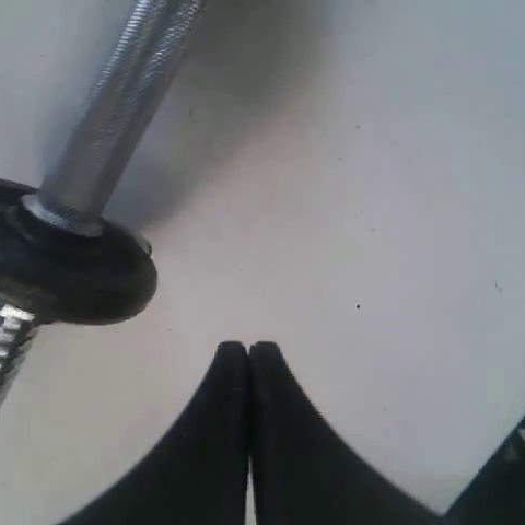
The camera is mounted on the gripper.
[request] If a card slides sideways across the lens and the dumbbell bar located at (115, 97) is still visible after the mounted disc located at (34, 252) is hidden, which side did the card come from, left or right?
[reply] left
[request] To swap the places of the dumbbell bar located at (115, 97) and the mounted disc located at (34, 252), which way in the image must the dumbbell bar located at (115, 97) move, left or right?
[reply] left
